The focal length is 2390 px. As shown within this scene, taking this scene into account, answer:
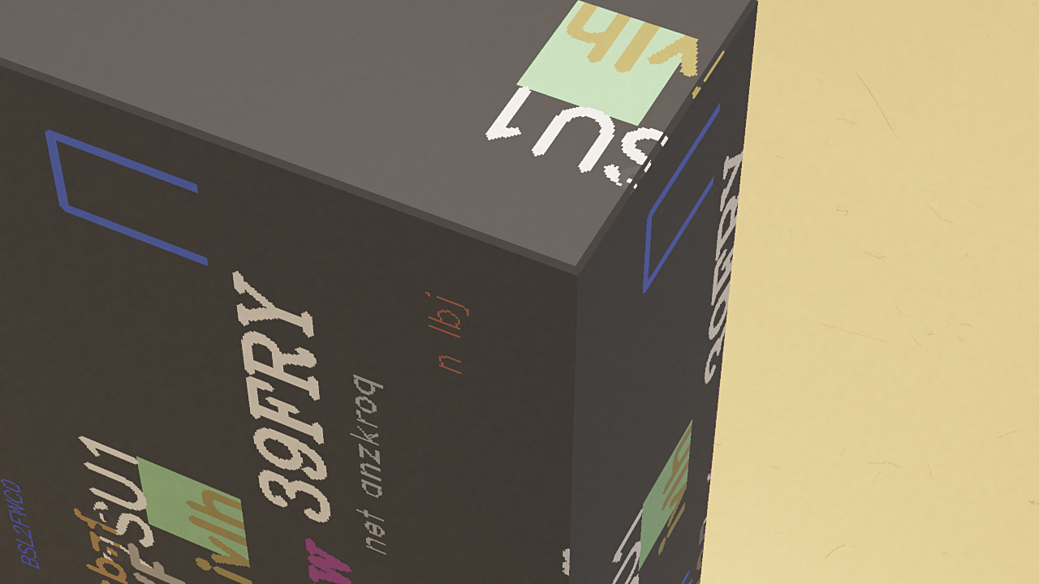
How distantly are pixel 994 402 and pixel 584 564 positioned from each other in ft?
0.77

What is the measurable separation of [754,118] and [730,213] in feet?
0.88

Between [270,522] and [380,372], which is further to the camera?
[270,522]

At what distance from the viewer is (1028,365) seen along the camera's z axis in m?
0.59

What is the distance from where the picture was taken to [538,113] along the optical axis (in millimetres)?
341

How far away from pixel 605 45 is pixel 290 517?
0.10 meters

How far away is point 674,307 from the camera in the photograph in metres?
0.38

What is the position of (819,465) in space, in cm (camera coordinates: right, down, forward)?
(7.2, 4.2, 57.2)

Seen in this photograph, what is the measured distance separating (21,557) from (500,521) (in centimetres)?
12.5

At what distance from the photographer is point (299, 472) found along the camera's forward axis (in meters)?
0.39

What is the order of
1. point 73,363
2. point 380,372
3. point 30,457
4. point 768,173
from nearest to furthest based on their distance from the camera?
point 380,372 < point 73,363 < point 30,457 < point 768,173

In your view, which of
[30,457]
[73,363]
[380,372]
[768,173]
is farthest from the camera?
[768,173]

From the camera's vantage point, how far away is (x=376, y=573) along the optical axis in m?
0.40

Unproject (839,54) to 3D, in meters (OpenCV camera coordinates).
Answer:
(0.090, -0.067, 0.671)

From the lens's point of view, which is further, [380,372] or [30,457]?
[30,457]

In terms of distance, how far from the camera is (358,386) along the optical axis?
0.36 metres

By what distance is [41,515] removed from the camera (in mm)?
439

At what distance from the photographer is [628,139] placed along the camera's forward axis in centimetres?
33.8

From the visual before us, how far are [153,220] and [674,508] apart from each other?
0.386ft

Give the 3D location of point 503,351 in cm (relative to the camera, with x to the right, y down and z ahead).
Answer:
(-0.2, 0.8, 34.0)

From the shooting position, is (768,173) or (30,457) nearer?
(30,457)

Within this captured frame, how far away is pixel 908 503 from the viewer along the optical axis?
0.56 m

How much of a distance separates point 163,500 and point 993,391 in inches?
9.80
